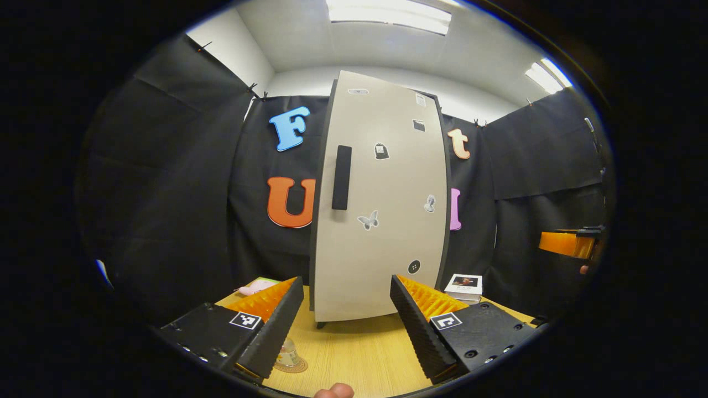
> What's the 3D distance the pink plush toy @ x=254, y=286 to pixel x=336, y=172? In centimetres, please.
58.9 centimetres.
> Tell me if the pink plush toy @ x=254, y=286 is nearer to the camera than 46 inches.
Yes.
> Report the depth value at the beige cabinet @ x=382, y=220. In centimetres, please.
37.6 centimetres.
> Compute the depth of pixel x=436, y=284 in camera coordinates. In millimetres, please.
417 millimetres.
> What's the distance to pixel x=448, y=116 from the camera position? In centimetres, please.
101.6 centimetres.
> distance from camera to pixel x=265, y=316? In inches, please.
2.9 inches.
